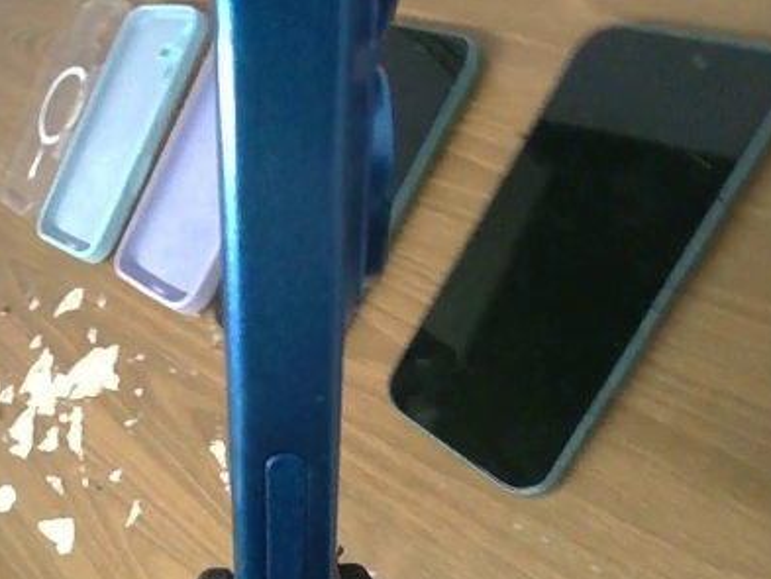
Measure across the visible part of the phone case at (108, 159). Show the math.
Physical size: about 15.2 cm
Opposite edges: (69, 252), (176, 5)
Size in pixels = sqrt((176 - 69)^2 + (252 - 5)^2) = 269 px
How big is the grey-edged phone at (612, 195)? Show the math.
Physical size: about 14.7 cm
Opposite edges: (457, 454), (708, 36)
Size in pixels = sqrt((708 - 457)^2 + (454 - 36)^2) = 488 px
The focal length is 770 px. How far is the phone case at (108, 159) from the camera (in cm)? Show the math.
Distance = focal length * physical size / size in pixels = 770 * 15.2 / 269 = 43.5 cm
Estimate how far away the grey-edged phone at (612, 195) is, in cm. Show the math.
Distance = focal length * physical size / size in pixels = 770 * 14.7 / 488 = 23.2 cm
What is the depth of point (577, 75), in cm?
25.3
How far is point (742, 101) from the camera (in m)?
0.215
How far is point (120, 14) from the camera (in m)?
0.491
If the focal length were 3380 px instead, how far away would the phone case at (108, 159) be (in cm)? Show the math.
Distance = focal length * physical size / size in pixels = 3380 * 15.2 / 269 = 191.0 cm
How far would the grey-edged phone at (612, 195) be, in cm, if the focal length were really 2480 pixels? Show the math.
Distance = focal length * physical size / size in pixels = 2480 * 14.7 / 488 = 74.7 cm
